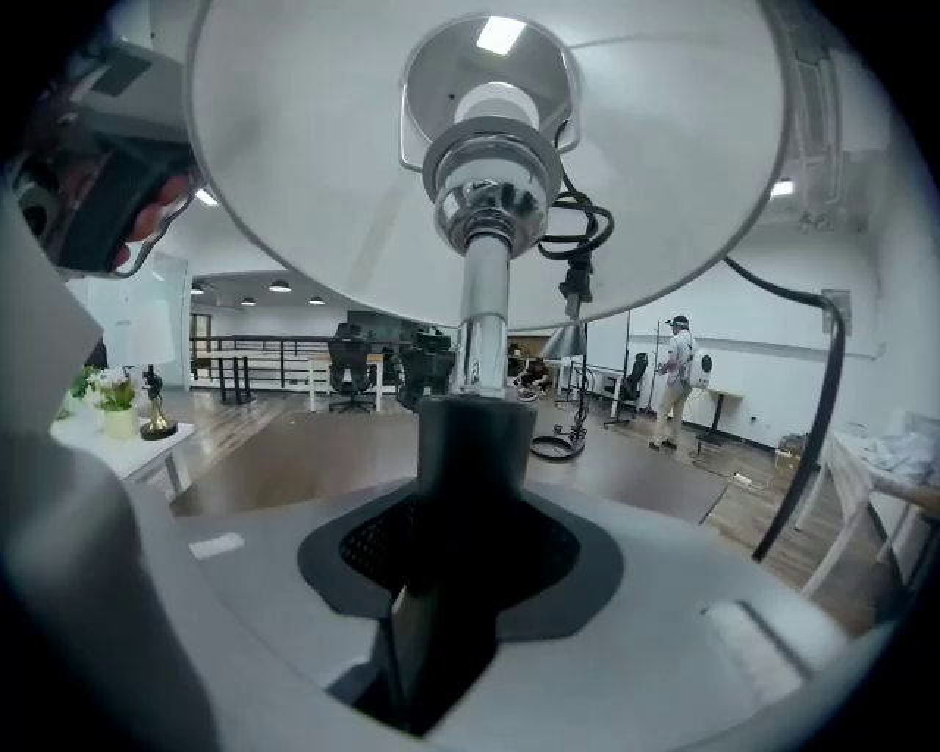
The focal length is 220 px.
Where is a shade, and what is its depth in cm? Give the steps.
Position in the image: (569, 341)
Edge pixels: (545, 344), (586, 338)
Apparent span = sqrt((586 - 545)**2 + (344 - 338)**2) = 41 px
Real span ~ 11.3 cm
Depth = focal length * real span / apparent span = 220 * 11.3 / 41 = 60.6 cm
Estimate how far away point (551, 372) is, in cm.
467.8
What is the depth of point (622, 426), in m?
2.77
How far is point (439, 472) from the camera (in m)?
0.07
